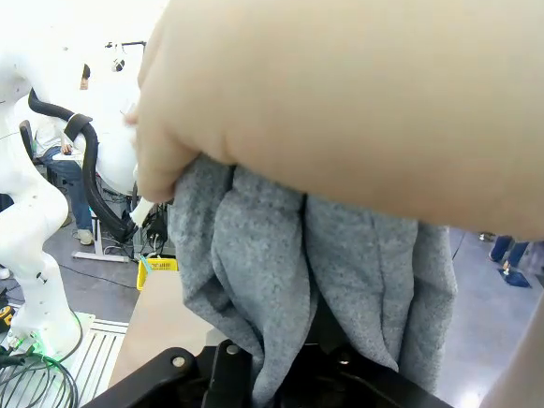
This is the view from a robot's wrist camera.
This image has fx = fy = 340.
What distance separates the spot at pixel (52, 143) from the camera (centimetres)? 236.3 cm.
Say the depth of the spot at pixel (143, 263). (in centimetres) 220.2 cm.
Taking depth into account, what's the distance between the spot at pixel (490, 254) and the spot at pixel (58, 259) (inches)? 162.7 in.
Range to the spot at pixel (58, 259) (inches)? 89.6 in.
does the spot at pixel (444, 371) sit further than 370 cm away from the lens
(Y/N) N.
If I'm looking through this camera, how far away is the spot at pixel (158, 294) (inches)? 30.5 in.
